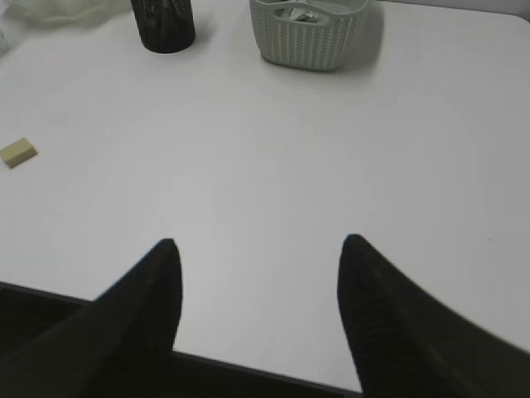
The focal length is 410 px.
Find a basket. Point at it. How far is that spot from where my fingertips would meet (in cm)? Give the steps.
Where the fingertips would meet: at (262, 269), depth ≈ 12.1 cm
Basket: at (315, 46), depth ≈ 49.6 cm
Forward = object depth − fingertip depth = 49.6 − 12.1 = 37.5 cm
Right of the fingertips ≈ 6.1 cm
Down from the fingertips ≈ -19.3 cm
Straight-line distance = √(forward² + right² + down²) = √(37.5² + 6.1² + (-19.3)²) = 42.6 cm
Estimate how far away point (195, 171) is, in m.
0.425
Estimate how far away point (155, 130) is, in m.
0.464
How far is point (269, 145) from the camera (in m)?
0.449
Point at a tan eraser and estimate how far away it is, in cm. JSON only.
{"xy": [15, 153], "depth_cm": 42.9}
